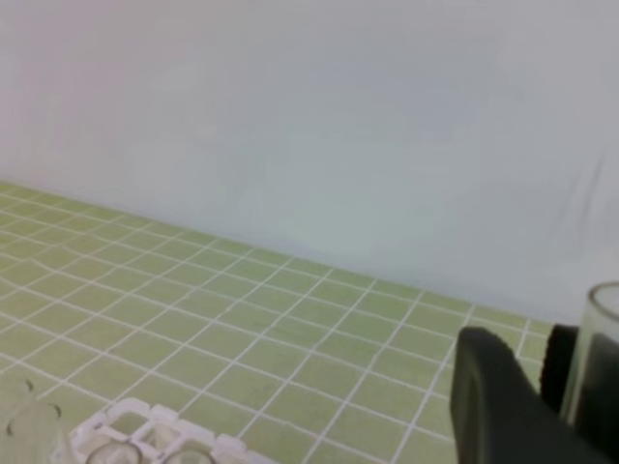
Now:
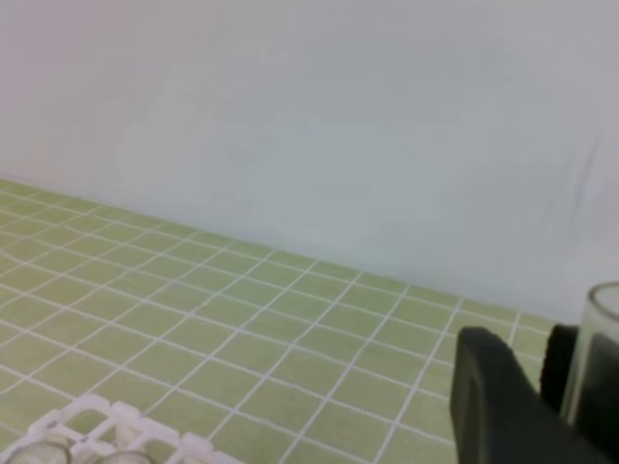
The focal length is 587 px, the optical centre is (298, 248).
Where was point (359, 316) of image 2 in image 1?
[374, 322]
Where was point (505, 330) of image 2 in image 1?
[515, 335]
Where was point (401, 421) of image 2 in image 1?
[417, 424]
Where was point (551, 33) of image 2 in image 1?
[560, 53]
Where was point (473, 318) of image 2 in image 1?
[484, 324]
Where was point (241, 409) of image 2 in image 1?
[265, 412]
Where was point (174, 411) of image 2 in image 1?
[203, 413]
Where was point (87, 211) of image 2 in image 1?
[111, 219]
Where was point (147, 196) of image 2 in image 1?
[168, 205]
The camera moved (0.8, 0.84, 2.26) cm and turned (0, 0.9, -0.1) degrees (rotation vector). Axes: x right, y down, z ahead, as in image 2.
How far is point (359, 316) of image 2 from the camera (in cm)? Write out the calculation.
Match in image 1: (374, 322)
Lens distortion: small
Without the rotation = (374, 322) rotated by (0, -0.9, 0.1) degrees = (365, 322)
Shift in x = 365 - 359 = 6 px, too small to triangulate
Depth ≈ 48.1 cm
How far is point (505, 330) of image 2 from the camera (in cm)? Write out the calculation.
Match in image 1: (515, 335)
Lens distortion: small
Without the rotation = (515, 335) rotated by (0, -0.9, 0.1) degrees = (504, 335)
Shift in y = 335 - 330 = 5 px, too small to triangulate
Depth ≈ 47.3 cm
